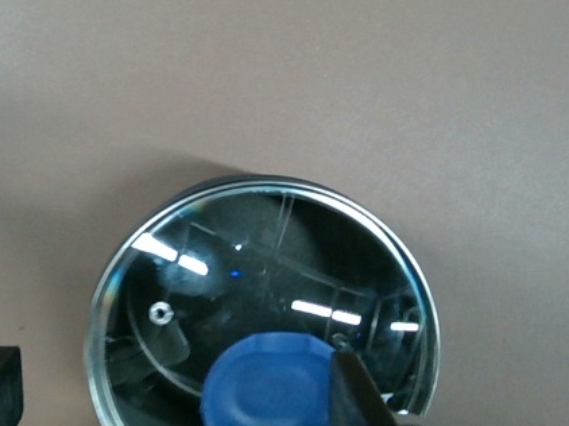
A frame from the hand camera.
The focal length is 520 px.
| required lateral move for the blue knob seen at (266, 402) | Right |
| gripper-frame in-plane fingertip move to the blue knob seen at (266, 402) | Right 3.3 cm; down 2.8 cm |
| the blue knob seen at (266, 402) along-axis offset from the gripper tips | 4.0 cm |
